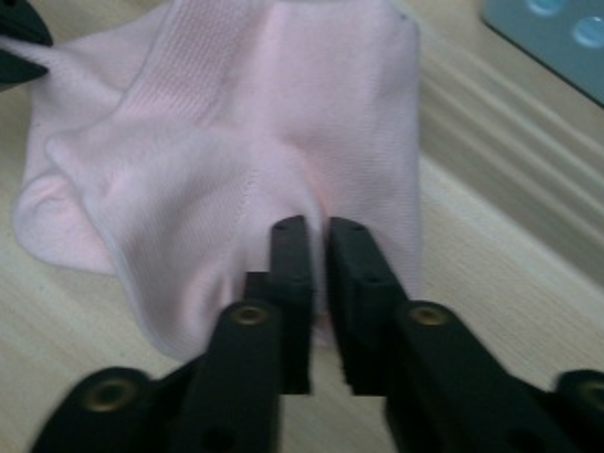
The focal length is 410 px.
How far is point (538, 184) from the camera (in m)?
0.126
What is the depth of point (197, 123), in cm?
9.5
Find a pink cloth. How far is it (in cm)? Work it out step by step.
Location: (223, 121)
Edge pixels: (22, 193), (417, 157)
Span in the image = √((417 - 22)² + (193 - 157)²) = 397 px
Real span ≈ 9.2 cm
Distance = focal length · real span / span in the image = 410 · 9.2 / 397 = 9.5 cm
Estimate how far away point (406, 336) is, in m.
0.063
